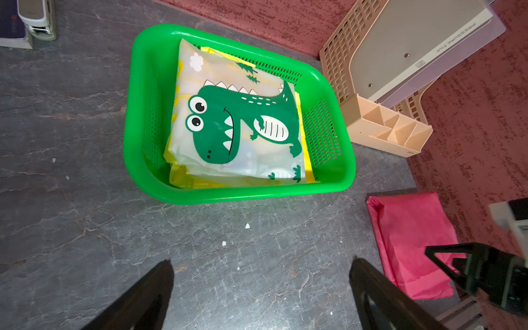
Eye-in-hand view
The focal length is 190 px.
**gripper-frame offset to the folded raincoat?**
The end effector reaches the folded raincoat with its fingertips after moving 4.0cm to the left, 0.7cm up and 23.3cm forward.

**Where's the green basket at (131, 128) relative to the claw, left or right?**
With respect to the fingers, the green basket is located on the left.

**Determine the axial distance between the fingertips and the green basket.**
Along the gripper's pointing direction, the green basket lies ahead of the fingertips by 14.7cm.

